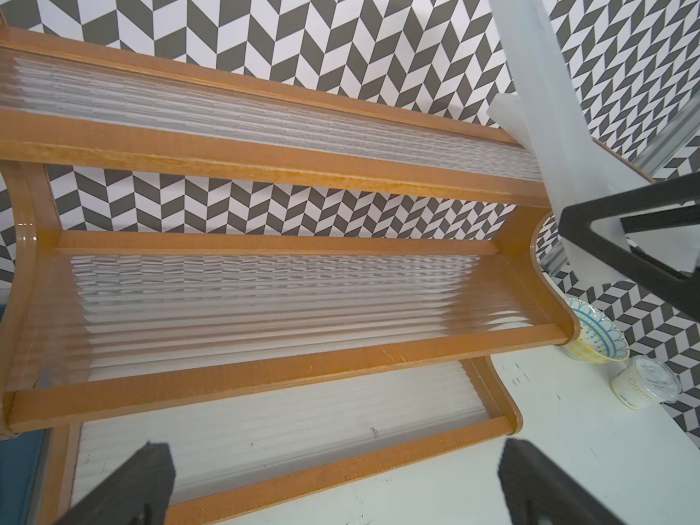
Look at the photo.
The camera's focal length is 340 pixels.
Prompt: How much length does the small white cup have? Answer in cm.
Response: 8.6

